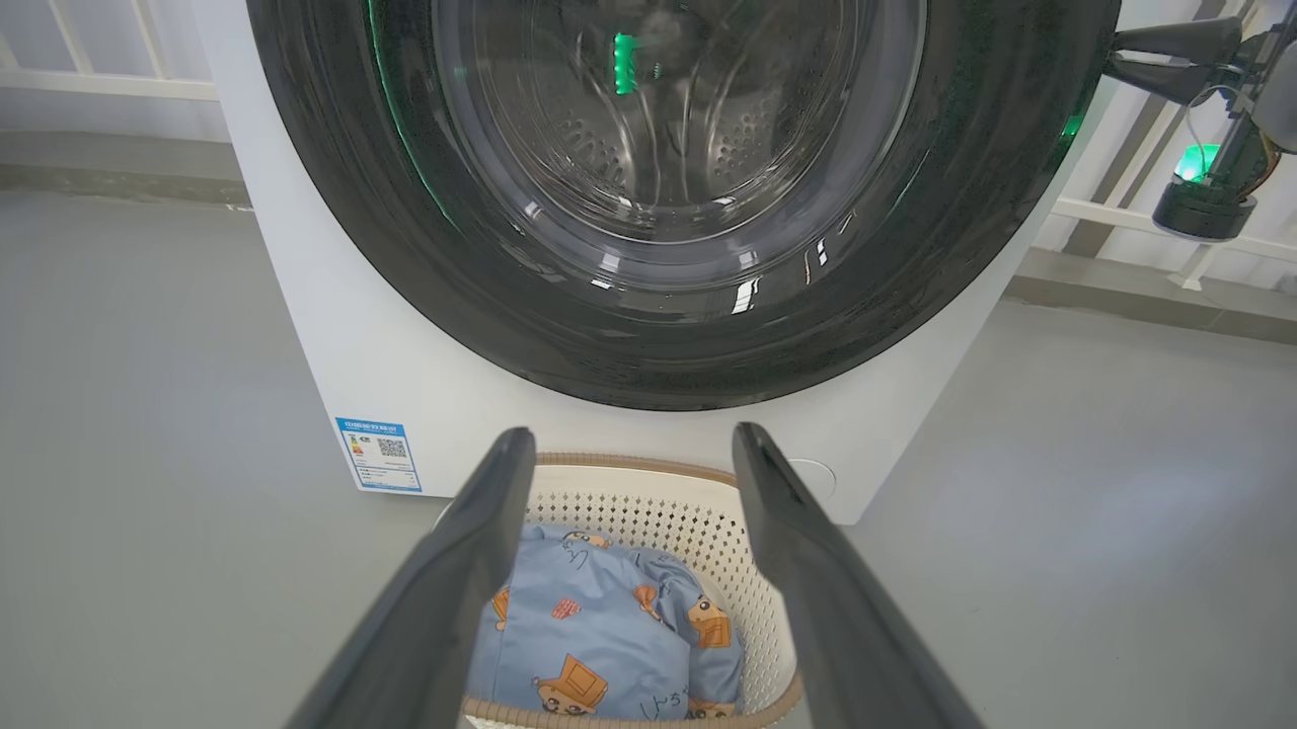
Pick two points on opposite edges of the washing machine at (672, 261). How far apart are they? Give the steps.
Real size ≈ 57.5 cm
Endpoints: (273, 261), (1018, 261)
Apparent size = 1018 − 273 = 745 px
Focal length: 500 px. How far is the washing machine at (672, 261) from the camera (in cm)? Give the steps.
Depth = focal length × real size ÷ apparent size = 500 × 57.5 ÷ 745 = 38.6 cm
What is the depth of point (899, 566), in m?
0.577
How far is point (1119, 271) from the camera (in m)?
1.266
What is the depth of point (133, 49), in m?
0.973
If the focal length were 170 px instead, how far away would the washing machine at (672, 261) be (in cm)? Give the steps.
Depth = focal length × real size ÷ apparent size = 170 × 57.5 ÷ 745 = 13.1 cm
